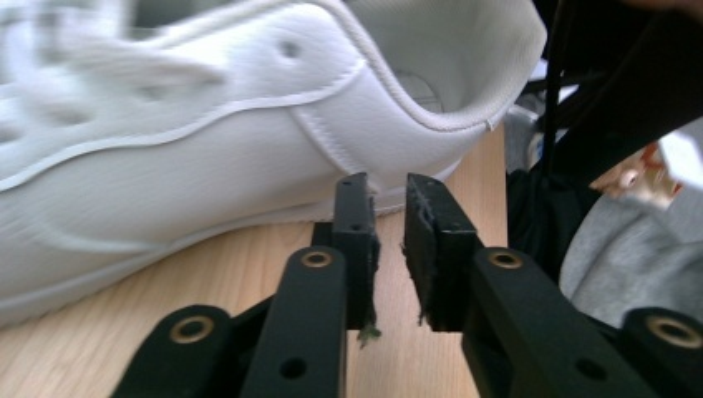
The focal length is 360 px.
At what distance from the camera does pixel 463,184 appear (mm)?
227
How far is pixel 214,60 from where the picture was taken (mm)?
89
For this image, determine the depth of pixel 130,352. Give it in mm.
130
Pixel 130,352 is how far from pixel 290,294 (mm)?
105
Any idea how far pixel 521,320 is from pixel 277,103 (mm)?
81
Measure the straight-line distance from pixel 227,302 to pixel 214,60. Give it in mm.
100
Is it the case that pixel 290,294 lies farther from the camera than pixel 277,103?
no
